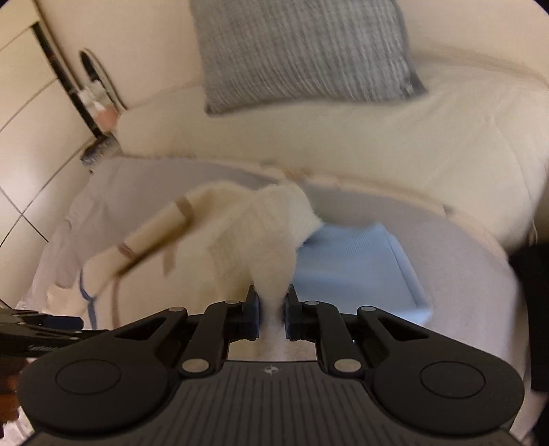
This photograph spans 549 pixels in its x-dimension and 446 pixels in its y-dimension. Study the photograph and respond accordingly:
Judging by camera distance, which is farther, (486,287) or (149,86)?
(149,86)

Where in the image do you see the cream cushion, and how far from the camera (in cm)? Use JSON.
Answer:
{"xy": [429, 137], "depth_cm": 24.1}

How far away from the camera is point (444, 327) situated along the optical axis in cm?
18.8

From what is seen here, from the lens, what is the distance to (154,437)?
32 millimetres

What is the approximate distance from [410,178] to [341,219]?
100 millimetres

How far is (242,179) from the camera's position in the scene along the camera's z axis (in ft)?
1.302

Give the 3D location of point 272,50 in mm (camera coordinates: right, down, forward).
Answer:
(1, -253, 289)

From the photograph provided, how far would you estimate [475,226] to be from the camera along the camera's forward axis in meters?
0.234

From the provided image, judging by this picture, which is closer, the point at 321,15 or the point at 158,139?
the point at 321,15

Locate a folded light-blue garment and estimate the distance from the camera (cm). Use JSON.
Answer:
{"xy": [363, 270], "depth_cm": 21.6}

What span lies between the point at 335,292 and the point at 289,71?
28.9cm

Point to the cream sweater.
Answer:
(271, 236)

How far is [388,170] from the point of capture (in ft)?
0.935

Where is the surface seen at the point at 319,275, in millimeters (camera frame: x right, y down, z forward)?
(43, 38, 224)

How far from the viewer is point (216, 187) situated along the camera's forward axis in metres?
0.331

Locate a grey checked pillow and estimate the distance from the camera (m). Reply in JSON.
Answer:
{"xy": [301, 51], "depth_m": 0.268}

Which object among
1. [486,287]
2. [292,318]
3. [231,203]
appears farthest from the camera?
[231,203]

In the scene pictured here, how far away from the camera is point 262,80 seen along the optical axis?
0.337 m

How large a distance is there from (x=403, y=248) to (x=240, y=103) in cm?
34.8

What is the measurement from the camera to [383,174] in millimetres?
291

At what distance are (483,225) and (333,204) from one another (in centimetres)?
19.7
